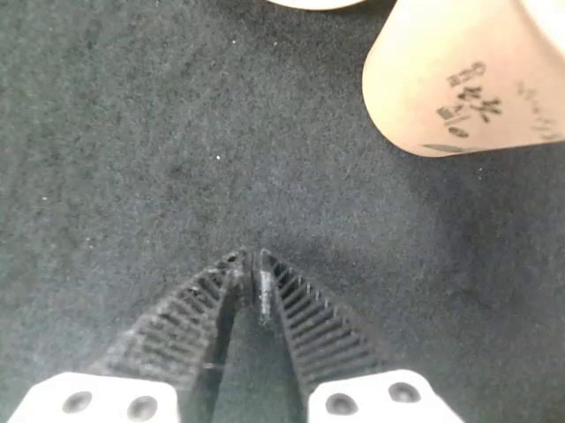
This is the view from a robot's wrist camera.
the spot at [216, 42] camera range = 155 millimetres
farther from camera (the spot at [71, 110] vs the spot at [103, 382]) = the spot at [71, 110]
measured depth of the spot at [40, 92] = 146 millimetres
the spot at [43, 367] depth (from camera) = 136 millimetres
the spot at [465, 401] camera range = 155 millimetres
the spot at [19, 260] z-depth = 140 millimetres
